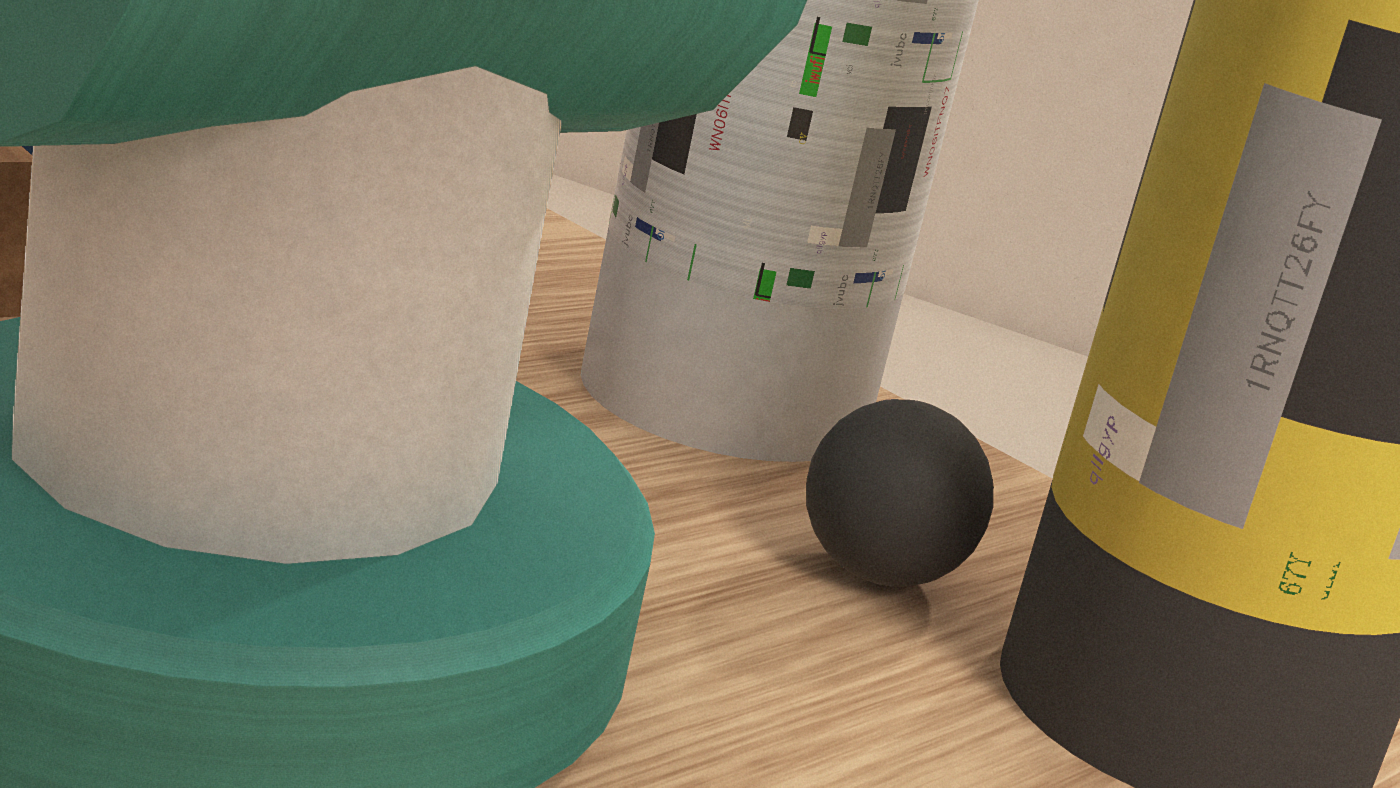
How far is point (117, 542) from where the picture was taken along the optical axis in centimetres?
28.7

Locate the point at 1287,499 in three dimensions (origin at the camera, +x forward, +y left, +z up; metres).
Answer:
(0.325, -0.101, -0.018)

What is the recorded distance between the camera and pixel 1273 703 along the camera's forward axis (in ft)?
1.110

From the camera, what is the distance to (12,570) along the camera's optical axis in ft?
0.898

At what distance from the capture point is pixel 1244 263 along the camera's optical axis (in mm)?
319

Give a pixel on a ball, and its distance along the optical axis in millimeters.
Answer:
(899,492), 384 millimeters

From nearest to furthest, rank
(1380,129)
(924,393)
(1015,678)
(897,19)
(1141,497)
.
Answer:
(1380,129)
(1141,497)
(1015,678)
(897,19)
(924,393)

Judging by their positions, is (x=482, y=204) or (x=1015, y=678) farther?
(x=1015, y=678)

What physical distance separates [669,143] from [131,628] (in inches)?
8.25

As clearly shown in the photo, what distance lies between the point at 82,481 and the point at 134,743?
0.148 ft

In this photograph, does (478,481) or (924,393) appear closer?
(478,481)

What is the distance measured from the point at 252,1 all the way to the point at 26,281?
0.082 metres

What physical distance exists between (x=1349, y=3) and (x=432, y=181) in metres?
0.147

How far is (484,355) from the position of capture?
0.989 ft

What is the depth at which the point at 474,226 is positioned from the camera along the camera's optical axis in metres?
0.287

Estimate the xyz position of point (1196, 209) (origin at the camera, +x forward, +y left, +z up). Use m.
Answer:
(0.326, -0.085, 0.032)

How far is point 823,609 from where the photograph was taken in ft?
1.284

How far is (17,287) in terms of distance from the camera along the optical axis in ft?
1.458
